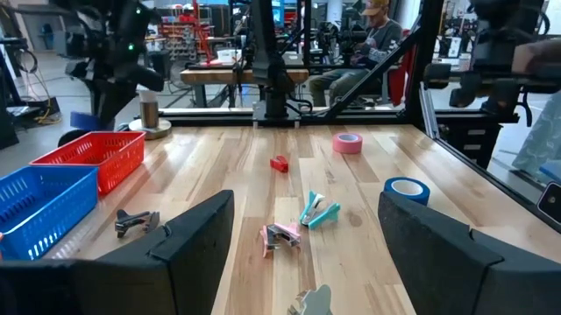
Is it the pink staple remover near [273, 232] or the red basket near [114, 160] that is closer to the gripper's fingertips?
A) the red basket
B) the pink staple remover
B
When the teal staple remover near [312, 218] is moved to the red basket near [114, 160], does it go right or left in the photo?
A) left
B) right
A
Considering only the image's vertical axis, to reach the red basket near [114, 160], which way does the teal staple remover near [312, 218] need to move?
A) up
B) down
A
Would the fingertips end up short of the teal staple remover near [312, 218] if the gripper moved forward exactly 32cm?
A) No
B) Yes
A
